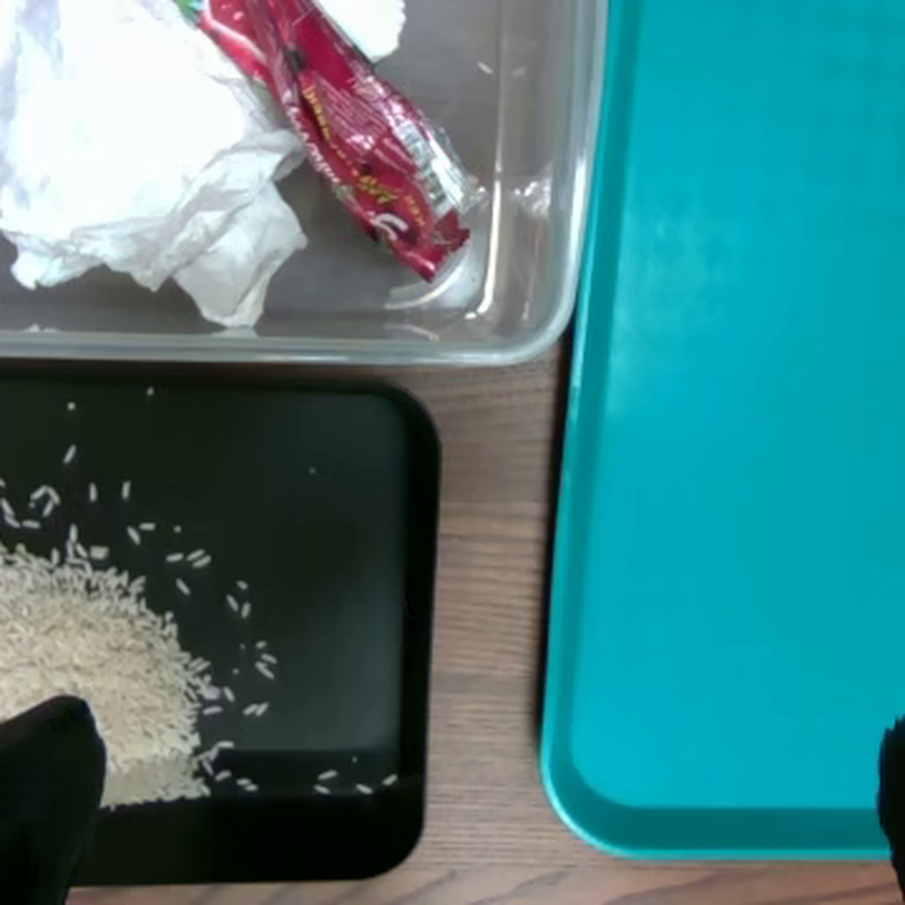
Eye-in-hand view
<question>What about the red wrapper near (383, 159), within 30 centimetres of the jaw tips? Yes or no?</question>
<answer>Yes.</answer>
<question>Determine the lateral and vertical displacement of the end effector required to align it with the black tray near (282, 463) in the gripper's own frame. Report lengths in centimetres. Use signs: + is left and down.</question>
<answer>[8.1, 6.8]</answer>
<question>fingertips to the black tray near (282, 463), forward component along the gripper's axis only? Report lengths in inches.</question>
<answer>8.2</answer>
